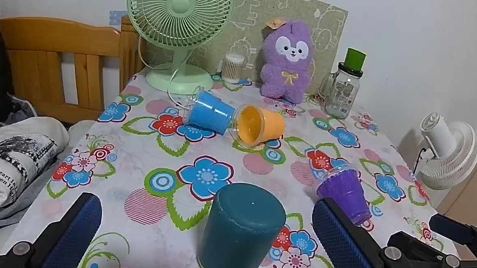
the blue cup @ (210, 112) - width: 2.8 inches
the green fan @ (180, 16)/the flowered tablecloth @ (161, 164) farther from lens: the green fan
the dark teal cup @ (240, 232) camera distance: 7.2 inches
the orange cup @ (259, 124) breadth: 3.5 inches
